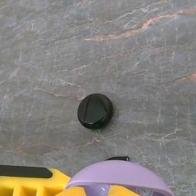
(1) Before I do anything, I need to know how wide the round black case seen at (95, 111) is. [centimeters] Tell me briefly.
Solution: That'd be about 4.8 cm.
(2) Please tell me the depth of the round black case seen at (95, 111) as seen from the camera. [centimeters] Tell me briefly.
Solution: Close to 33.6 cm.
